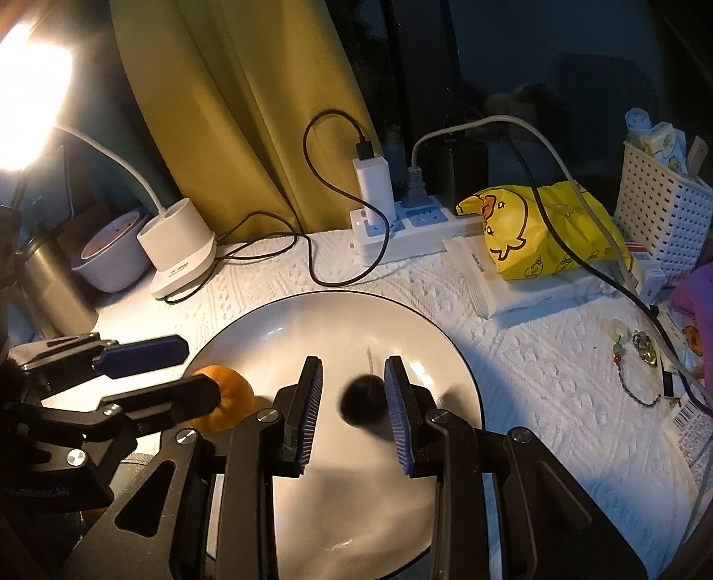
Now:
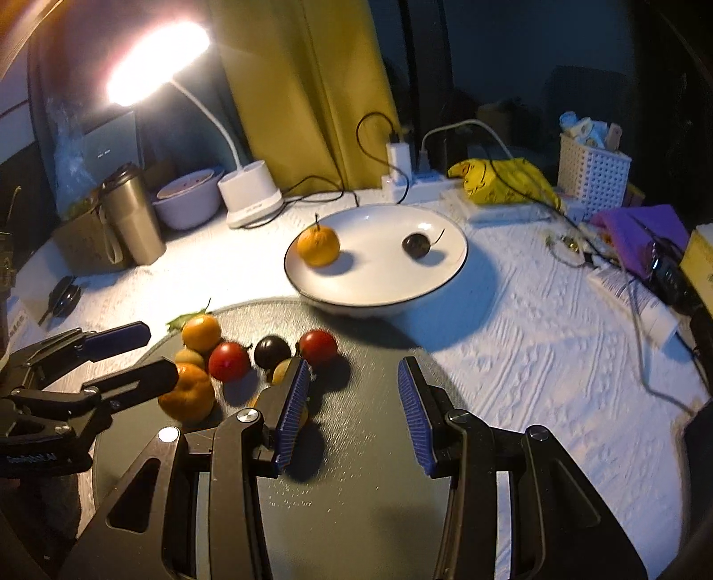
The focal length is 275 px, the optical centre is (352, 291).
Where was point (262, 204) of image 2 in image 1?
[188, 262]
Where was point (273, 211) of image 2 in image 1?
[200, 275]
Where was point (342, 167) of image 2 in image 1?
[294, 200]
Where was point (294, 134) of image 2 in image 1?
[219, 158]
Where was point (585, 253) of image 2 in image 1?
[665, 373]
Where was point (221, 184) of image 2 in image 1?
[140, 237]
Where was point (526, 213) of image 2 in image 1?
[583, 288]
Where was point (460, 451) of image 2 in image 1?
on the gripper
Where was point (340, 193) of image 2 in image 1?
[292, 238]
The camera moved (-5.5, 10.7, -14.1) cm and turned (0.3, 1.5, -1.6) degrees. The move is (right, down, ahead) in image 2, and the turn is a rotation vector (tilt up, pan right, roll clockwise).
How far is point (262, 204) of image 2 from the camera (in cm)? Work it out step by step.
Match in image 1: (188, 262)
Lens distortion: too large to triangulate
Depth ≈ 42.6 cm
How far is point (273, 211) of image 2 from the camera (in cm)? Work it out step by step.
Match in image 1: (200, 275)
Lens distortion: too large to triangulate
Depth ≈ 43.5 cm
